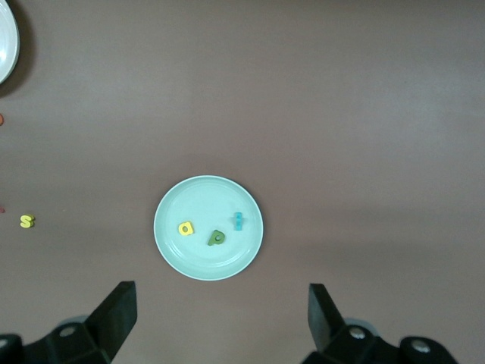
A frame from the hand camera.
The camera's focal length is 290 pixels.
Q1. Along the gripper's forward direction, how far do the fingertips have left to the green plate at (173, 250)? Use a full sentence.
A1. The forward distance from the fingertips along the tool axis to the green plate at (173, 250) is 38.3cm.

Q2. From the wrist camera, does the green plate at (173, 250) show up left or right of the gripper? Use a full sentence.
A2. In the photo, the green plate at (173, 250) is found to the left of the gripper.

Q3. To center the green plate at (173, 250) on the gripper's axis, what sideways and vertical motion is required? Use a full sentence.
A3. To line the gripper up with the green plate at (173, 250) in its own frame, it should move 12.1cm to the left and 11.3cm down.

